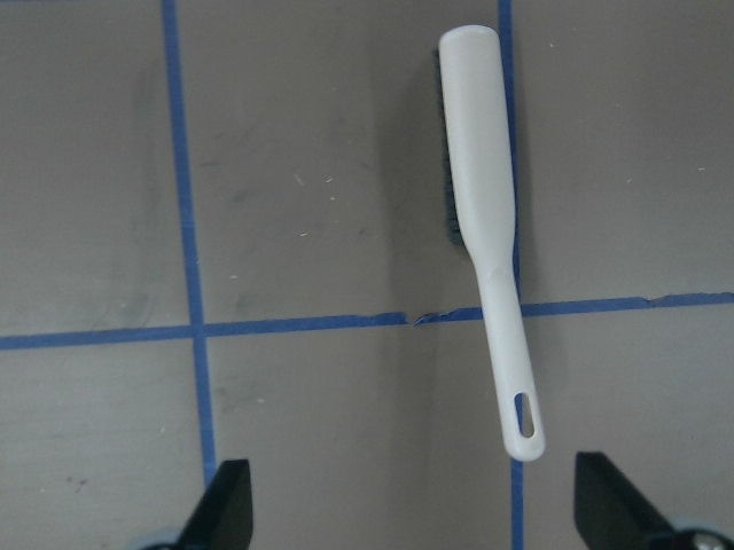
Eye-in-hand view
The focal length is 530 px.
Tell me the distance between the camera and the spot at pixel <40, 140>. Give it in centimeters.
36.1 cm
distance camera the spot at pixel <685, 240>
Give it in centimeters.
41.2 cm
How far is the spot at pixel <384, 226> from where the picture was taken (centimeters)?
39.0 cm
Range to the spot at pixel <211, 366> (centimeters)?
39.1 cm
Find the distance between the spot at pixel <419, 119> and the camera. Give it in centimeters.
38.3 cm
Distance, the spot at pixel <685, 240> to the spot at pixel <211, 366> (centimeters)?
37.3 cm
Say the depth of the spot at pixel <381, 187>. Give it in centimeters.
38.7 cm
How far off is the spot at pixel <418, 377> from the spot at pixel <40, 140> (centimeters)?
31.5 cm
